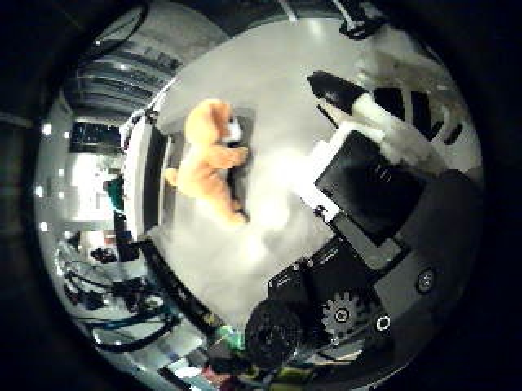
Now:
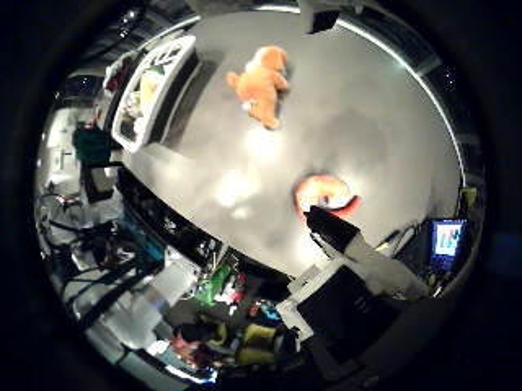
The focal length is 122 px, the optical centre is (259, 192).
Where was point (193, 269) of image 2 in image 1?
[200, 335]
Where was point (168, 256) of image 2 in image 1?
[182, 319]
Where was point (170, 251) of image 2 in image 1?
[182, 316]
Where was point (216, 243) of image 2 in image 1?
hidden
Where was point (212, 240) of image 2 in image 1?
hidden
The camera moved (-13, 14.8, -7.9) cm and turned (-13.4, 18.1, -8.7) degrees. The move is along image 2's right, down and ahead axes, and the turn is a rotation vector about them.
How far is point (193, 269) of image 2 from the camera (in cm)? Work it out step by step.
In image 1: (200, 335)
Lens distortion: too large to triangulate
Depth ≈ 30.4 cm
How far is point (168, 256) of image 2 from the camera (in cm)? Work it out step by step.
In image 1: (182, 319)
Lens distortion: too large to triangulate
Depth ≈ 32.0 cm
